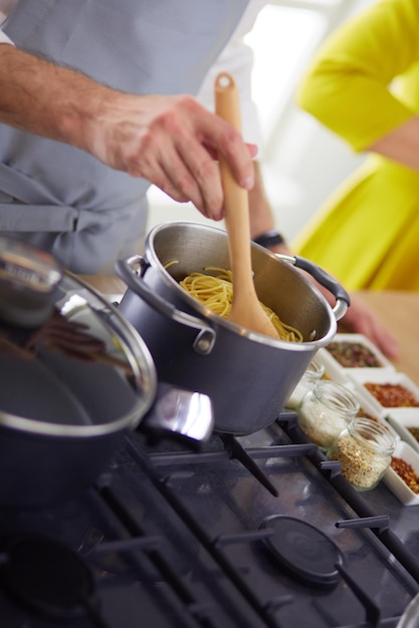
Does the stainless steel pot at (214, 338) measure less than 10 in from side to side?
Answer:
Yes
Does the spice jar at (363, 452) measure less than 6 in from side to side?
Answer:
Yes
Next: the stainless steel pot at (214, 338) or the spice jar at (363, 452), which is closer to the camera?
Answer:
The stainless steel pot
What's the distance to the burner cap at (303, 550) from the camera position?
Answer:
45.1 in
depth of the wooden spoon at (238, 223)
Answer:
47.4 in
